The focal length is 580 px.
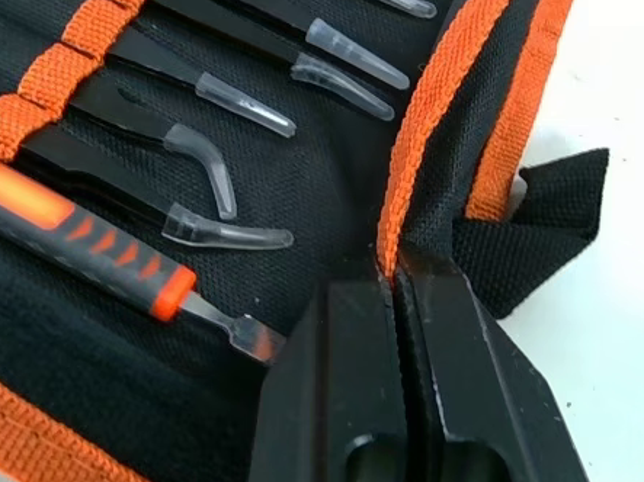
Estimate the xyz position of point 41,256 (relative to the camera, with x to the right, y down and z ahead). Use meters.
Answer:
(-0.046, 0.002, 0.095)

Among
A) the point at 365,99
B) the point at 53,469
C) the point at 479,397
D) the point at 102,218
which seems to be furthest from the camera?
the point at 365,99

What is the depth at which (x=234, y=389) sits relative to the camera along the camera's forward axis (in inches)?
3.74

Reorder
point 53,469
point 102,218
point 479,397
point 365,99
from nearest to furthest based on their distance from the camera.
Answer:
point 479,397
point 53,469
point 102,218
point 365,99

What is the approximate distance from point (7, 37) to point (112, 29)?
20 millimetres

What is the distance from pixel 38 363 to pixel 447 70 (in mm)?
91

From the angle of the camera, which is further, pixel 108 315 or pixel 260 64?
pixel 260 64

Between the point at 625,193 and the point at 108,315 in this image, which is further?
the point at 625,193

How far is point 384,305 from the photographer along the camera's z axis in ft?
0.238

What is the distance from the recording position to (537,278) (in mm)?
111

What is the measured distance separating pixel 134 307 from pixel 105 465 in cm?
2.5

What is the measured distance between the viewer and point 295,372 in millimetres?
66

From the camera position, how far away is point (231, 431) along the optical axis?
91 mm

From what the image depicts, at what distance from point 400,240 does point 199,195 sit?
0.041 metres

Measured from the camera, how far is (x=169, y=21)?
126 millimetres

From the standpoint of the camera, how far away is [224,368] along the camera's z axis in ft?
0.318

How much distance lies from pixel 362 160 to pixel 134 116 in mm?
48

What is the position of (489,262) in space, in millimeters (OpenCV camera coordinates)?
(32, 4, 110)

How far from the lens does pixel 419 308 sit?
71 millimetres

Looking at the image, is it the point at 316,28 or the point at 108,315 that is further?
the point at 316,28

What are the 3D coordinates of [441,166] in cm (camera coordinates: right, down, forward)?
(2.4, -1.5, 11.5)

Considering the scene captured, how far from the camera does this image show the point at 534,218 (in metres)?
0.118

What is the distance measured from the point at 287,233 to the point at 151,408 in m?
0.040
